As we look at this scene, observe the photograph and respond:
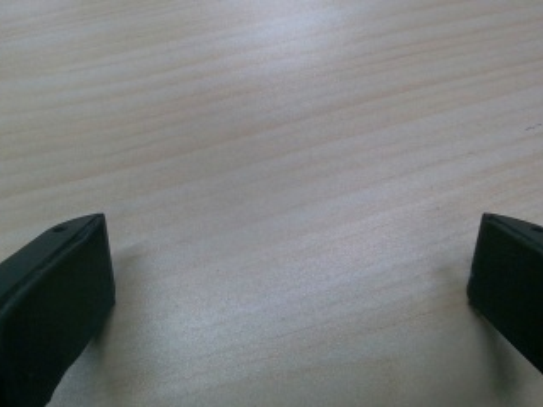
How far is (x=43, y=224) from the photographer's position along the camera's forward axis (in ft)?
0.339

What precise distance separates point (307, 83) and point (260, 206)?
5.2cm

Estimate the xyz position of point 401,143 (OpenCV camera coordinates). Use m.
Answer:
(0.042, -0.020, 0.122)

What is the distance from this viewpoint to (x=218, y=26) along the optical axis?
144mm

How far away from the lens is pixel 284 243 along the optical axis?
10.5 centimetres

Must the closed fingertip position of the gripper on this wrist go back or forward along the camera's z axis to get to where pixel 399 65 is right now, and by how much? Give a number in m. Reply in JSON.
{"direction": "forward", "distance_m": 0.024}

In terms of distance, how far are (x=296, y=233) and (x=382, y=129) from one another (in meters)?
0.048

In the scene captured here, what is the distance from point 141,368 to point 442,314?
0.078 metres

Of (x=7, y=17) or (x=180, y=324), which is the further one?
(x=7, y=17)

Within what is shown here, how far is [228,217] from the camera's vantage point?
0.107 metres

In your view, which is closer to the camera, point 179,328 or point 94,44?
point 179,328

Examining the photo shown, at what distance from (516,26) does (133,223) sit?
16.3 centimetres

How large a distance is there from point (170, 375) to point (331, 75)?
0.360 feet

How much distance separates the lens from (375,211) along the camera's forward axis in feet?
0.362

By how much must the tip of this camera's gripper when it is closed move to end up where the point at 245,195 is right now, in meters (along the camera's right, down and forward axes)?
(-0.012, -0.010, -0.003)

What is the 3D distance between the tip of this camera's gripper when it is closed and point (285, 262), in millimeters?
15

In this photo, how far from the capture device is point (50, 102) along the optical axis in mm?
123

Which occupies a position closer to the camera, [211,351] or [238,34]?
[211,351]

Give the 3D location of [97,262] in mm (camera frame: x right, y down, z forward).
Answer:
(-37, 12, 76)

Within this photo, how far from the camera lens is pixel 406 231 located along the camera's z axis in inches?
4.25

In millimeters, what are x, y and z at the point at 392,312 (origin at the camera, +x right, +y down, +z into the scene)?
(32, 29, 97)

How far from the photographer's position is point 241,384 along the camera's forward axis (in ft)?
0.289

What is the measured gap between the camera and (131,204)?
108 millimetres

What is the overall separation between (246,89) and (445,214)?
0.077 m

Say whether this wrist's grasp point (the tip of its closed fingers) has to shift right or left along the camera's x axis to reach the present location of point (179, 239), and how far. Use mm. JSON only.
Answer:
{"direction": "left", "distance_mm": 30}
